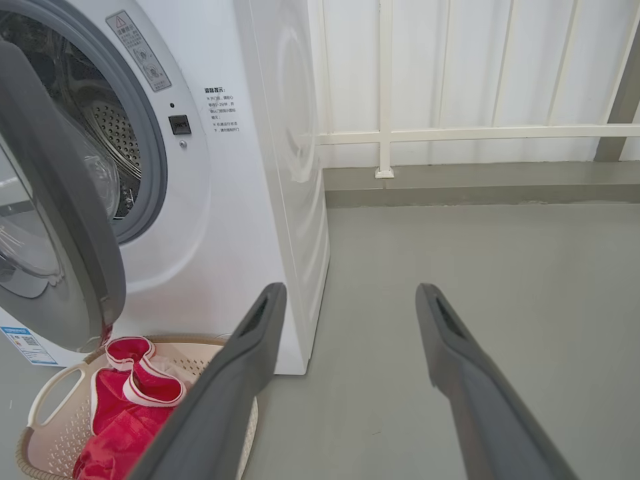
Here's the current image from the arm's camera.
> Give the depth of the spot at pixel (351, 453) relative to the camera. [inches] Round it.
Around 19in.
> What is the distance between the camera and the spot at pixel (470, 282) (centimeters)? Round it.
Roughly 78cm from the viewpoint.
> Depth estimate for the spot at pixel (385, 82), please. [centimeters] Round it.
Roughly 103cm.
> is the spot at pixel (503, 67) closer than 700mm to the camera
nope
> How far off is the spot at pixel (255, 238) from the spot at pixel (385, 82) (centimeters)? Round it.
Roughly 83cm.
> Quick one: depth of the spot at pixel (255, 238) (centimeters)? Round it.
Depth: 44cm.
